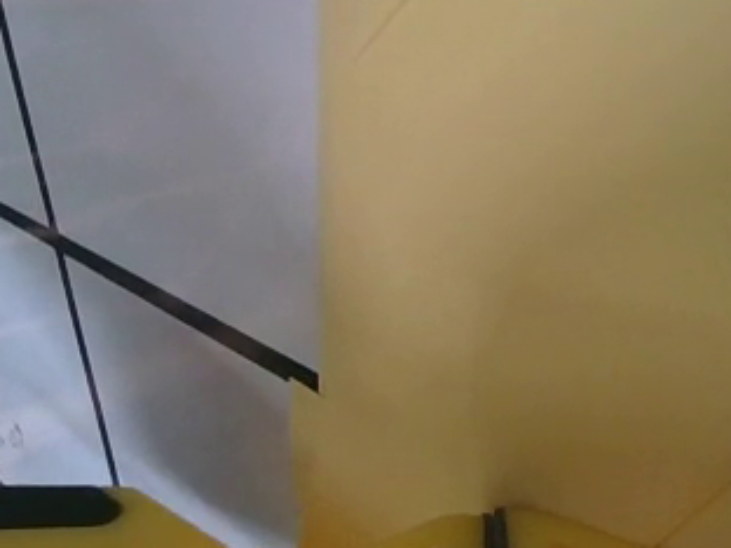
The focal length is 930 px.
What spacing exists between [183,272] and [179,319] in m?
0.010

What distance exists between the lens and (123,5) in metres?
0.124

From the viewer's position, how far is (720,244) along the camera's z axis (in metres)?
0.064

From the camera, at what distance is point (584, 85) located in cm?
6.9

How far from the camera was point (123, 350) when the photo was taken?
0.553 ft

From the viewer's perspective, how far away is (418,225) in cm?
9.1

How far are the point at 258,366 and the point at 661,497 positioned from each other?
0.065 metres

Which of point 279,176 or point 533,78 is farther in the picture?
point 279,176

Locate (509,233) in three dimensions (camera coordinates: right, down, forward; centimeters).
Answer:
(1.3, -0.4, 8.1)

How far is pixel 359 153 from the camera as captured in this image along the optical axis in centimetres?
9.4

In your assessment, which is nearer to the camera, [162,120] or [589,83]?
[589,83]

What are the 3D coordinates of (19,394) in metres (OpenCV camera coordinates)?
(-0.082, 0.028, 0.234)

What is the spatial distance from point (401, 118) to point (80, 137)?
80mm

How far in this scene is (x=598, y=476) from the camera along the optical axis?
82 mm

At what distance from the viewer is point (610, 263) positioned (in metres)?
0.072

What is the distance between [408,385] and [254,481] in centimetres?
5.0

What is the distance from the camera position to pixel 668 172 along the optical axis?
6.5cm

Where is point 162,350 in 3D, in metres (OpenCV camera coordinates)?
(-0.032, 0.012, 0.154)

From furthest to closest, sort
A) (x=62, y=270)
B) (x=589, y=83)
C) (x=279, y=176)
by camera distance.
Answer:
(x=62, y=270)
(x=279, y=176)
(x=589, y=83)

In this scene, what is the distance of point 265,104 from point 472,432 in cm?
4.3

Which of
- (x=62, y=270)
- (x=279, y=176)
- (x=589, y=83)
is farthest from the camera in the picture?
(x=62, y=270)

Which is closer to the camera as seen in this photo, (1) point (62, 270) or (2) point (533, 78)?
(2) point (533, 78)
